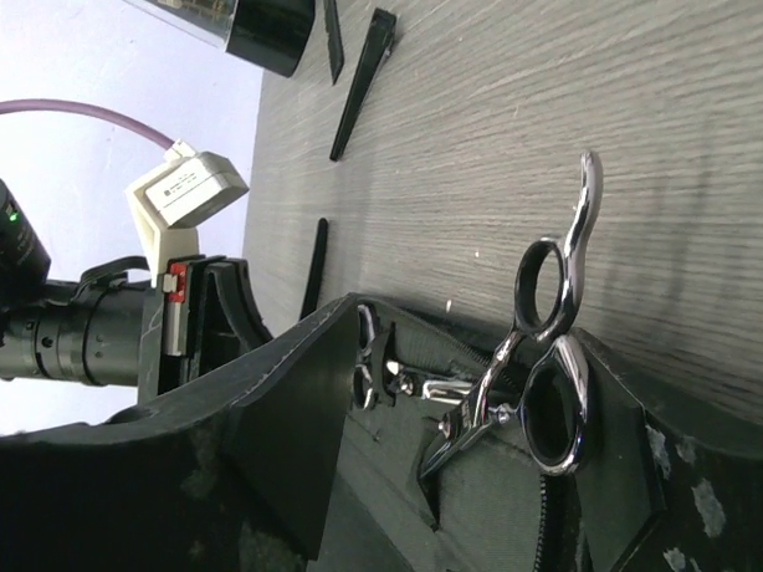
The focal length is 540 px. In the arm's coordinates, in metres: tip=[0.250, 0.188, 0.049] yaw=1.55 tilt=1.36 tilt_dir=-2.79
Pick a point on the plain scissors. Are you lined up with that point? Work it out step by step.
Plain scissors: pixel (556, 448)
Where the gripper would land if lowered straight down: (514, 342)
Error right in the image ≈ 0.023 m
Error up in the image ≈ -0.029 m
Image right, in the arm's axes = (cos(yaw), sin(yaw)) = (cos(1.55), sin(1.55)) = (0.021, 1.000)
Image up, in the arm's axes = (-sin(yaw), cos(yaw)) = (-1.000, 0.021)
Move = error right × image right + error up × image up = 0.023 × (0.021, 1.000) + (-0.029) × (-1.000, 0.021) = (0.029, 0.022) m
New position = tip + move = (0.250, 0.188) + (0.029, 0.022) = (0.279, 0.210) m
Length of the move = √(0.029² + 0.022²) = 0.036 m
Lined up (within 0.02 m)? 0.036 ≥ 0.02, so no
